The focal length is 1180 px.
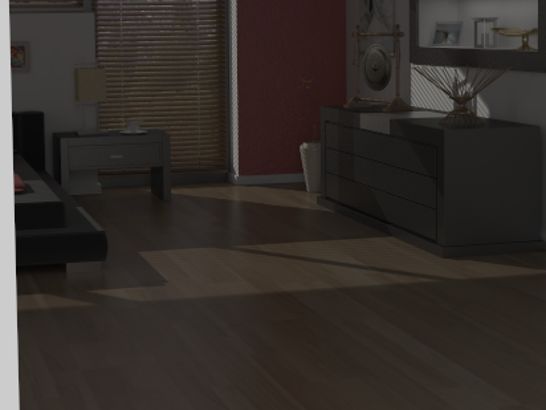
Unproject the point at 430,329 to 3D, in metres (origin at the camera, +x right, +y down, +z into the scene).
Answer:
(0.57, 0.45, 4.39)

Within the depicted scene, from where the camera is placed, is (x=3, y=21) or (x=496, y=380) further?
(x=496, y=380)

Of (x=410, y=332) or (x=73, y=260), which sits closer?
(x=410, y=332)

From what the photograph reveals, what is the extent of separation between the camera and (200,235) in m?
6.26

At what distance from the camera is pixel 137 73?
803 cm

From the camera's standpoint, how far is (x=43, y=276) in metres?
5.26

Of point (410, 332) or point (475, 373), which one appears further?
point (410, 332)

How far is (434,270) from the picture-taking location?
541 cm

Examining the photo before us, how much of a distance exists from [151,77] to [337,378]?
4.63m

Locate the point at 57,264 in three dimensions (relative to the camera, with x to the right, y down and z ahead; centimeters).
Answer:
(-101, 28, 551)

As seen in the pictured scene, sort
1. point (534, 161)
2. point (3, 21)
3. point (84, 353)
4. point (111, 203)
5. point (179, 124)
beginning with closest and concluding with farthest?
point (3, 21) < point (84, 353) < point (534, 161) < point (111, 203) < point (179, 124)

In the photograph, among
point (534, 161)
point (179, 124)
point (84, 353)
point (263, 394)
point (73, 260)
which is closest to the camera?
point (263, 394)

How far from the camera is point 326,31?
820 cm

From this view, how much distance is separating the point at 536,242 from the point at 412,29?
1870mm

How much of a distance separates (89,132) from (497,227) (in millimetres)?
2823

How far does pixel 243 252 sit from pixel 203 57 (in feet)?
8.80

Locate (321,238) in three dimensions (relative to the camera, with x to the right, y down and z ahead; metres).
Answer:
(0.25, 0.17, 6.18)

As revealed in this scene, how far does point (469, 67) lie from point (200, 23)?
2.31m

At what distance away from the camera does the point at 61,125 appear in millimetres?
7634

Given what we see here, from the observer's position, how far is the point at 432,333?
14.2ft

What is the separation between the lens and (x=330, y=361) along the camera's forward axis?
398 centimetres

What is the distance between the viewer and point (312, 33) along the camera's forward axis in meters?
8.18

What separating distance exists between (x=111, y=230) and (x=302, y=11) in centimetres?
251
